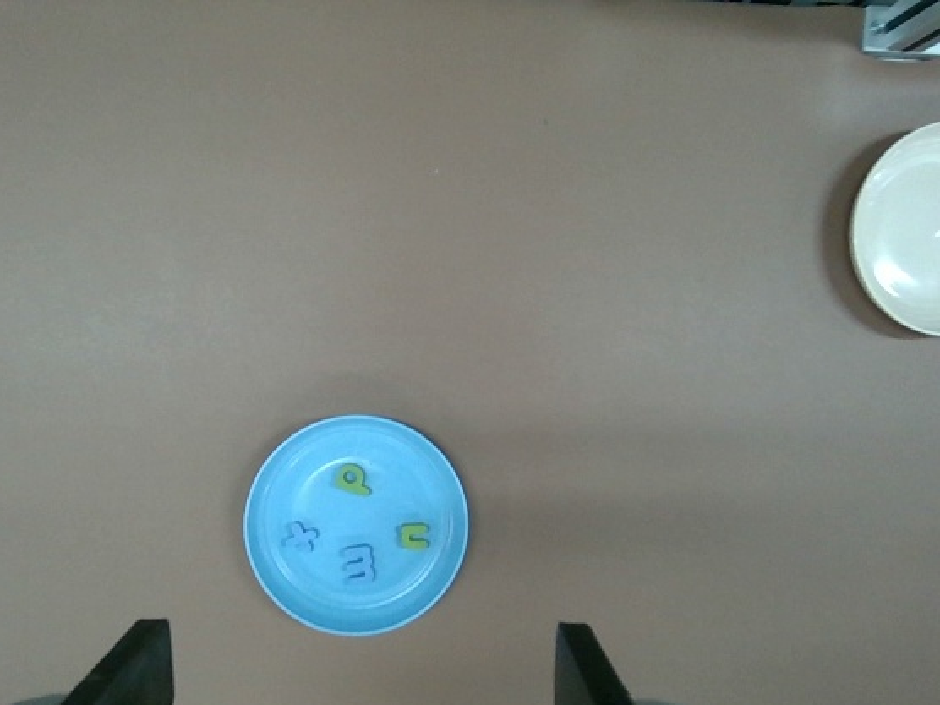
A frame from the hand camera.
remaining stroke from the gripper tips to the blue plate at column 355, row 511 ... 437 millimetres
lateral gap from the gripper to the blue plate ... 35 millimetres to the left
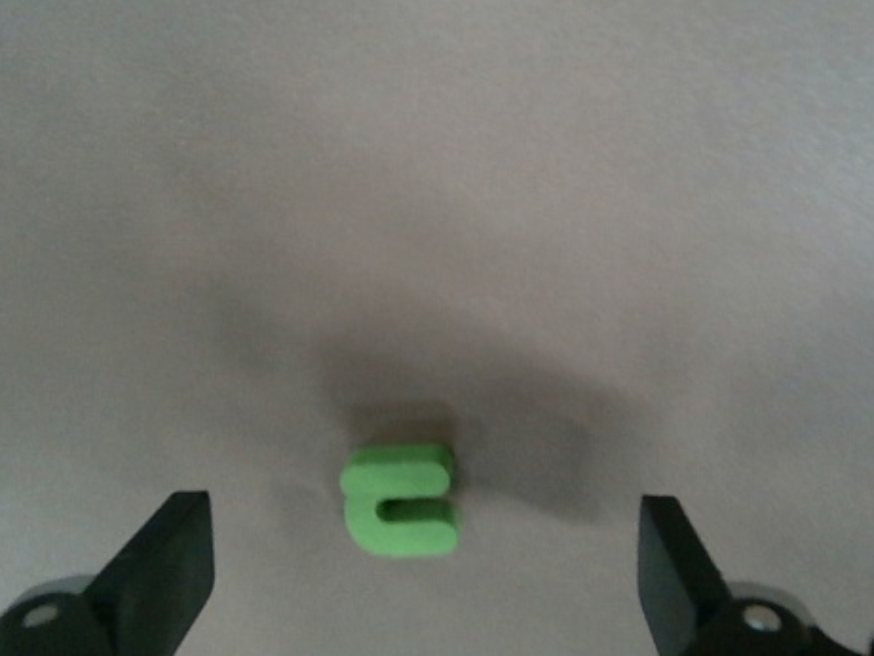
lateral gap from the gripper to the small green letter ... 6 millimetres to the left
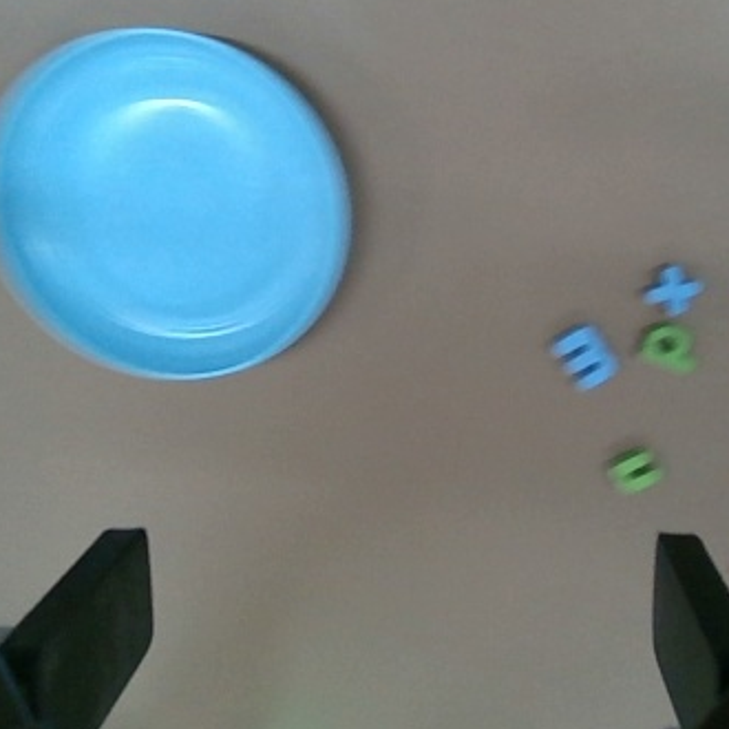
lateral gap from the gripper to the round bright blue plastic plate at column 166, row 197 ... 156 millimetres to the left
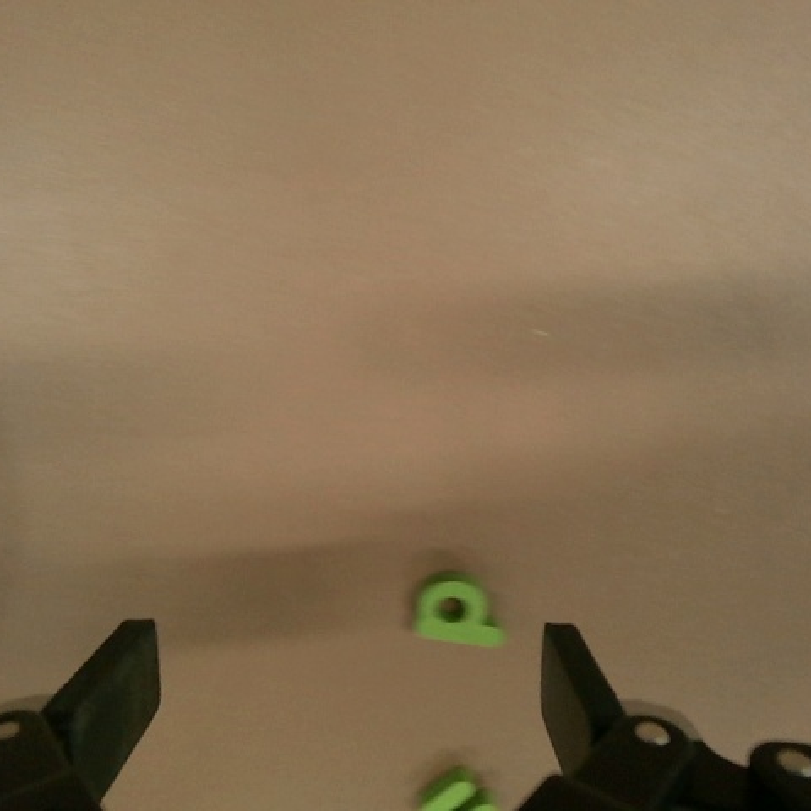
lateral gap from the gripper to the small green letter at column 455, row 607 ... 34 millimetres to the right
